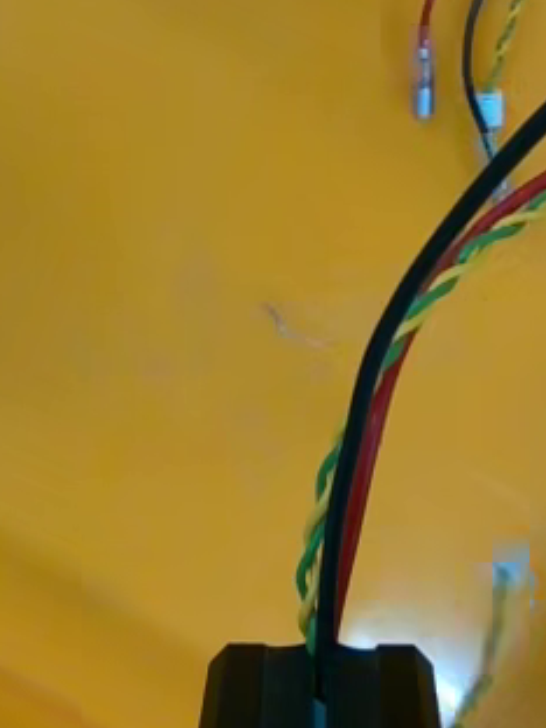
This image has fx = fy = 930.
**Question:** I'm checking: the surface at (52, 386) further than 50 centimeters from the camera? (yes/no)
**Answer:** No.

**Question:** Give an estimate of the distance between the surface at (8, 239) and the surface at (52, 386). Report lengths in cm. Round it.
**Answer:** The actual distance between the surface at (8, 239) and the surface at (52, 386) is close to 4 centimeters.

**Question:** How far do you reckon the surface at (474, 274) is from the orange bin floor at pixel (85, 180)? Report lengths in cm. Round it.
**Answer:** Between the surface at (474, 274) and the orange bin floor at pixel (85, 180), the distance is 10 centimeters.

**Question:** So how far away from us is the surface at (255, 250) in this picture? Report lengths in cm. Round it.
**Answer:** Judging by eye, the surface at (255, 250) is 23 centimeters from the camera.

